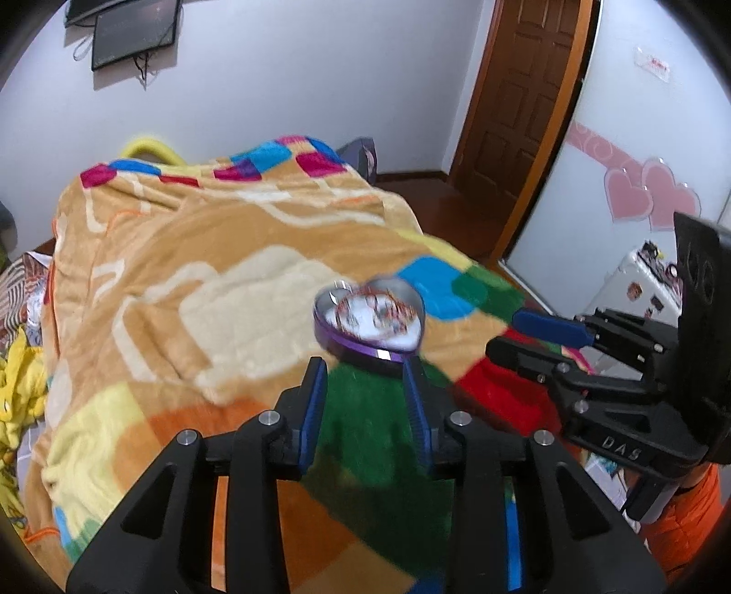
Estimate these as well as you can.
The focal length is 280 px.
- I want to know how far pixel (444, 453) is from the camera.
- 6.5 cm
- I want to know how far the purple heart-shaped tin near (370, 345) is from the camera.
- 21.2 cm
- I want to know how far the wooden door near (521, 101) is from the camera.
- 127.7 cm
